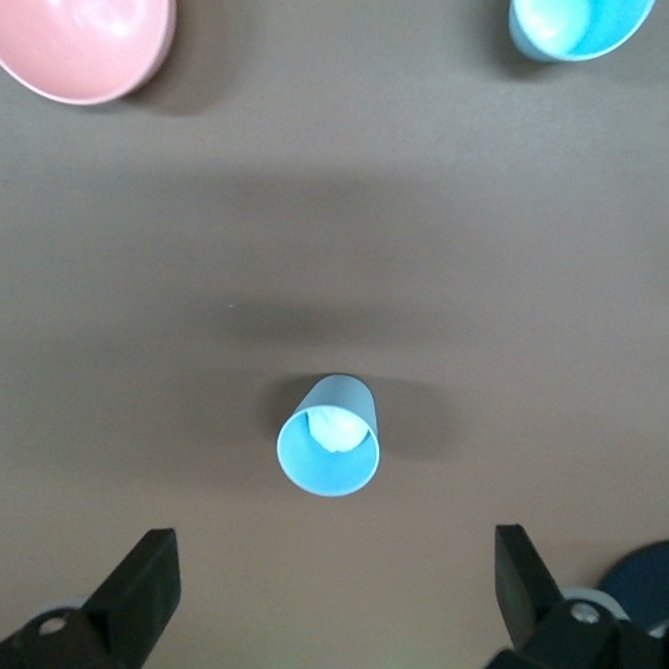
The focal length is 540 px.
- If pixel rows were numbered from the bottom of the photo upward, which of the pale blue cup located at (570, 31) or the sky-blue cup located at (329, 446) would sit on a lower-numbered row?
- The sky-blue cup.
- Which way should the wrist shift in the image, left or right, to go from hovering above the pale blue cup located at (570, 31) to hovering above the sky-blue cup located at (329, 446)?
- Left.
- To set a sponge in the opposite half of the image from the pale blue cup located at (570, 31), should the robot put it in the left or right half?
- Left.
